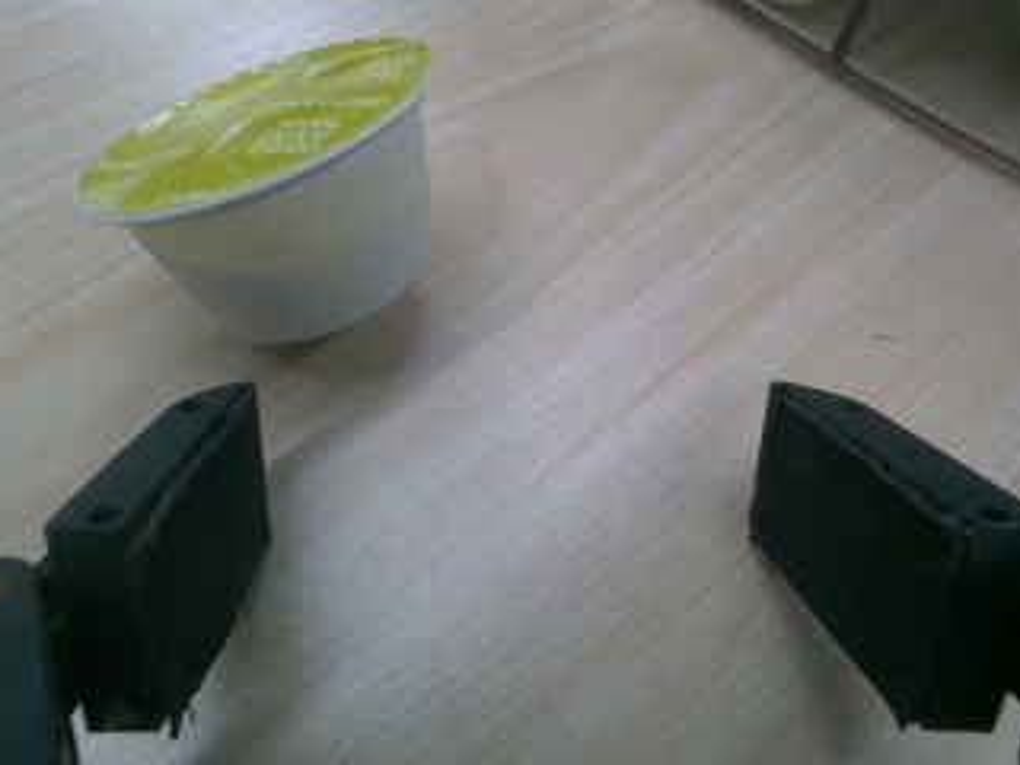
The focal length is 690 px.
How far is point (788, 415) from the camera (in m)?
0.084
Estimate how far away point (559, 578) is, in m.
0.103
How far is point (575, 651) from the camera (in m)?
0.098
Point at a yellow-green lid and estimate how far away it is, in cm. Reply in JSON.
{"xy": [285, 116], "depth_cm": 9.4}
